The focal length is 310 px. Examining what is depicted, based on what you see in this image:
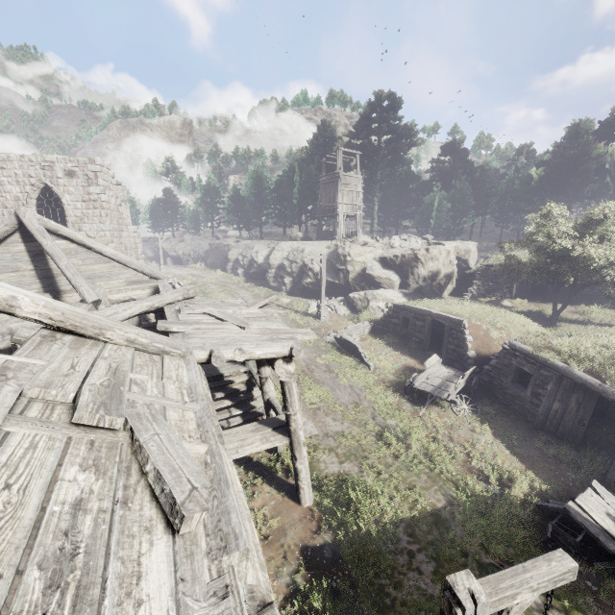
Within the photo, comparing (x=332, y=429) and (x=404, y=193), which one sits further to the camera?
(x=404, y=193)

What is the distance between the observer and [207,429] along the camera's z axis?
4020mm

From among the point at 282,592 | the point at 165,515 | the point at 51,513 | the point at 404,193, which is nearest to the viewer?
the point at 51,513

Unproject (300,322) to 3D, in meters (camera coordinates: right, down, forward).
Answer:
(-0.52, 1.07, 22.00)

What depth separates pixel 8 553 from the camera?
1.87m

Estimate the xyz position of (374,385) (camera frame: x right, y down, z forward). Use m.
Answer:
(3.18, 3.72, 14.62)

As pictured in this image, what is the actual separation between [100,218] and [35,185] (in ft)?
11.6

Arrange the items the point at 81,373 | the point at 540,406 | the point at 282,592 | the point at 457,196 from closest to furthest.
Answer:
the point at 81,373 → the point at 282,592 → the point at 540,406 → the point at 457,196

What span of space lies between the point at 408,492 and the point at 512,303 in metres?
20.2

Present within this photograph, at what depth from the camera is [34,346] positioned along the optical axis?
14.0 feet

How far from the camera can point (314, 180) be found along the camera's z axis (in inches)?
1610

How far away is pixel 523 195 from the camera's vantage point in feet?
109

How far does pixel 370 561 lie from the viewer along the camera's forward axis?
740cm

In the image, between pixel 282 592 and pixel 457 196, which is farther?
pixel 457 196

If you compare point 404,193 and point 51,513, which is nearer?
point 51,513

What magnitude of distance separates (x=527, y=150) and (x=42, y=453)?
80022 mm

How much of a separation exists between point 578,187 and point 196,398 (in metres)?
38.3

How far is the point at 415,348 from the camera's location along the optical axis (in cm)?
1844

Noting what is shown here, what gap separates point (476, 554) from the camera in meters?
7.54

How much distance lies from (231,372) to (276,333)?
4748 mm

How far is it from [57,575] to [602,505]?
11.9 meters

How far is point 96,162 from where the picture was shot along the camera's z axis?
17.8m

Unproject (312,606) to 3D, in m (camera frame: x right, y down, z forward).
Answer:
(0.11, 6.27, 6.45)
